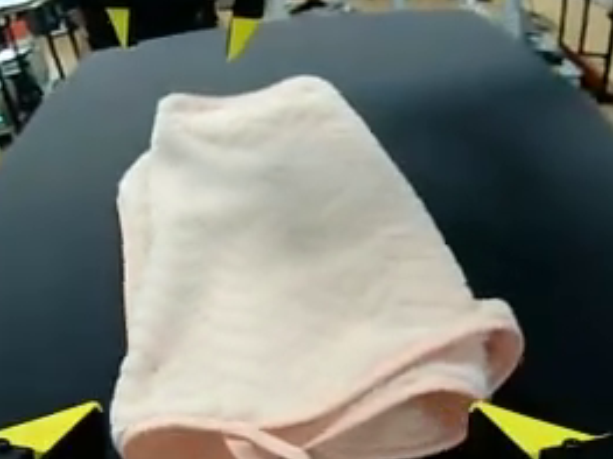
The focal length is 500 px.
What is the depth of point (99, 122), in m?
0.53
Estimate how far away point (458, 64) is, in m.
0.55
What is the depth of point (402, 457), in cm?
20.2
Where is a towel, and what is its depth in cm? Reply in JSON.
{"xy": [292, 280], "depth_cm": 25.9}
